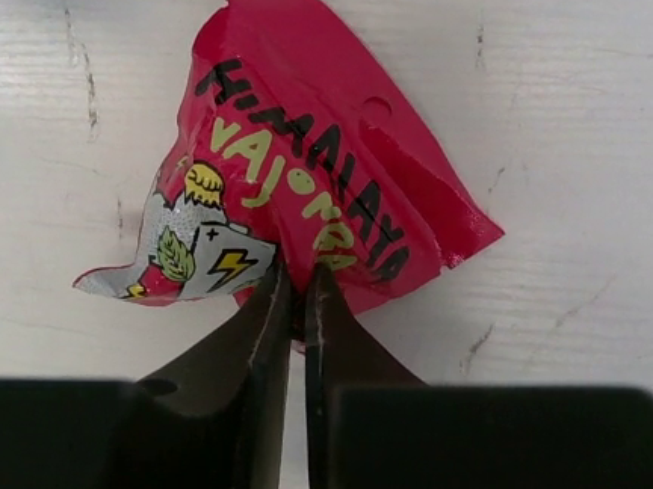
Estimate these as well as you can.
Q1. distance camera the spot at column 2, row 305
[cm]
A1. 18.5 centimetres

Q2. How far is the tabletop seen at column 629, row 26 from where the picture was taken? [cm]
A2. 13.7 centimetres

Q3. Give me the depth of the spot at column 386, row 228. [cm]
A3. 13.9 centimetres

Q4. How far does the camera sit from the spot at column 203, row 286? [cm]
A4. 14.2 centimetres

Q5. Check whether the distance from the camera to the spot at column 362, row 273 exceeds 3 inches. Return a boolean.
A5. True

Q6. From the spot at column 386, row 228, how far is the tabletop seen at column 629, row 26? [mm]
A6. 75 millimetres

